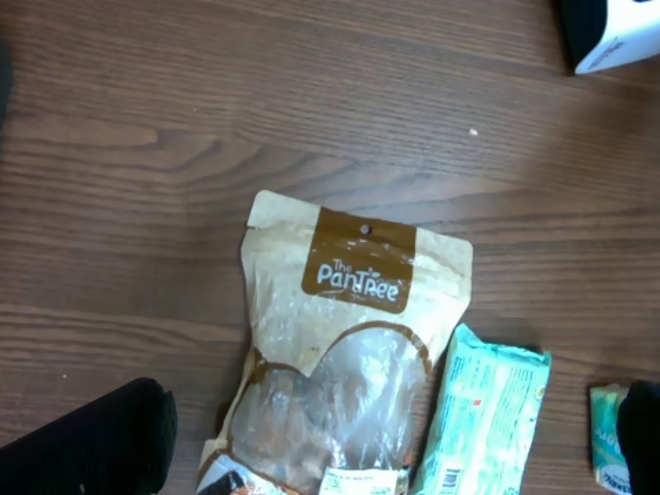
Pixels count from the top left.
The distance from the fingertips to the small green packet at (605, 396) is thirty centimetres.
